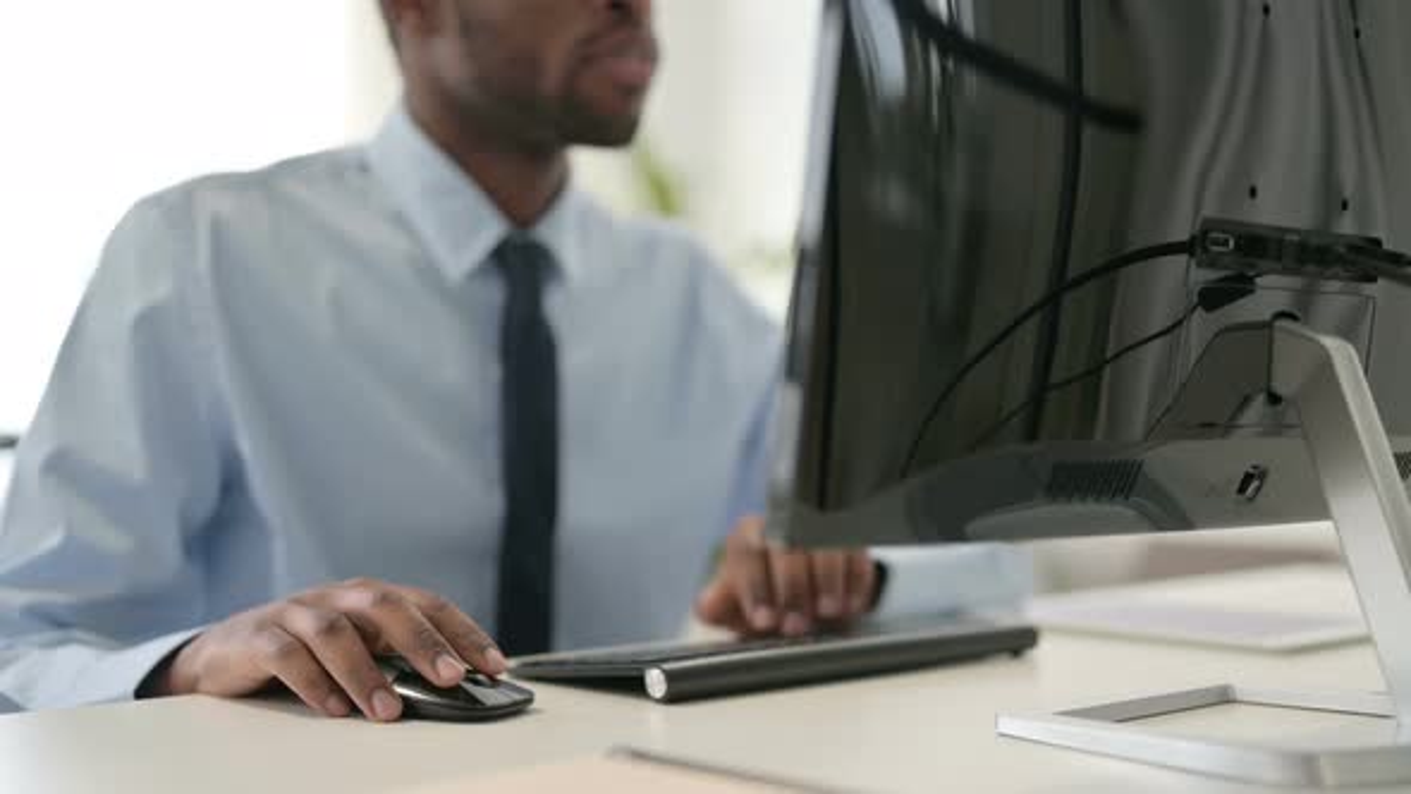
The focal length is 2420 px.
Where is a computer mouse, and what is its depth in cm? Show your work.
Location: (453, 697)
Endpoints: (388, 682), (527, 706)
Apparent size = √((527 − 388)² + (706 − 682)²) = 141 px
Real size ≈ 7.2 cm
Distance from the camera = focal length × real size / apparent size = 2420 × 7.2 / 141 = 123.6 cm
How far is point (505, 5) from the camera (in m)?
1.80
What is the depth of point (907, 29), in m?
1.09
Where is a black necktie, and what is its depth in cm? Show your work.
Location: (529, 450)
Endpoints: (520, 235), (529, 651)
Apparent size = √((529 − 520)² + (651 − 235)²) = 416 px
Real size ≈ 29.9 cm
Distance from the camera = focal length × real size / apparent size = 2420 × 29.9 / 416 = 173.9 cm
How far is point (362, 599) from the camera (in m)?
1.27
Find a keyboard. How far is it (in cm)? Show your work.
Location: (780, 656)
Endpoints: (517, 675), (1034, 637)
Apparent size = √((1034 − 517)² + (675 − 637)²) = 518 px
Real size ≈ 29.1 cm
Distance from the camera = focal length × real size / apparent size = 2420 × 29.1 / 518 = 135.9 cm
